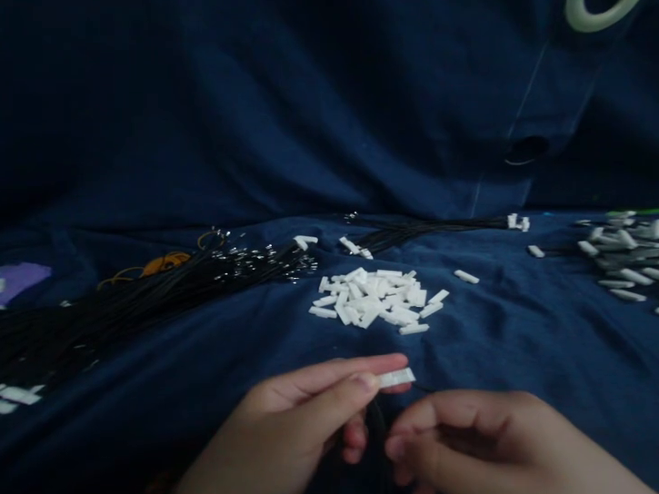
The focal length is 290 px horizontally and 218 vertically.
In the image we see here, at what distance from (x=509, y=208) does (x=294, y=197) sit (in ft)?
1.086

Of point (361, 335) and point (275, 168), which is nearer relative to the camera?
point (361, 335)

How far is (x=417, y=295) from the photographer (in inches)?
12.33

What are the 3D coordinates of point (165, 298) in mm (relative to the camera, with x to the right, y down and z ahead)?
(-174, 75, 312)

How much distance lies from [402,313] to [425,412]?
0.159 meters

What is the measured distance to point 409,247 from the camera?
1.338ft

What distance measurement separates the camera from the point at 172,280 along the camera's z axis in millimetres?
331

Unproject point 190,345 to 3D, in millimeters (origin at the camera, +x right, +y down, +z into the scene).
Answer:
(-130, 123, 264)

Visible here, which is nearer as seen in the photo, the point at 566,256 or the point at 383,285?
the point at 383,285

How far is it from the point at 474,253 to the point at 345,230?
0.623ft

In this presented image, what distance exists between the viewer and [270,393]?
14.7 cm

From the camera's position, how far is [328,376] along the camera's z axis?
15.0 cm

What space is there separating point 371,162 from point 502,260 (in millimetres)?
248

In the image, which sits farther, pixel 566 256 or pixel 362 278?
pixel 566 256

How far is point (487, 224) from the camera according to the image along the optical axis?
44.3cm

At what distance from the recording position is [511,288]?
31.6 centimetres

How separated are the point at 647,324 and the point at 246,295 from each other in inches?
16.54

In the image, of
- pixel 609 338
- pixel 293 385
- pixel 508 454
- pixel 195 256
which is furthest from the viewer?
pixel 195 256

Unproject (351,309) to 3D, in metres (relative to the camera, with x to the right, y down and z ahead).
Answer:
(0.023, 0.089, 0.297)

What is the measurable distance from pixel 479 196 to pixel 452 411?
1.357 ft

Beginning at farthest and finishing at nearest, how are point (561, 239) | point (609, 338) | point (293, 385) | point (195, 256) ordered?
point (561, 239) > point (195, 256) > point (609, 338) > point (293, 385)

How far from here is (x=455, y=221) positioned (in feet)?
1.495

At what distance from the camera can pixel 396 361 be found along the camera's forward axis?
0.493 feet
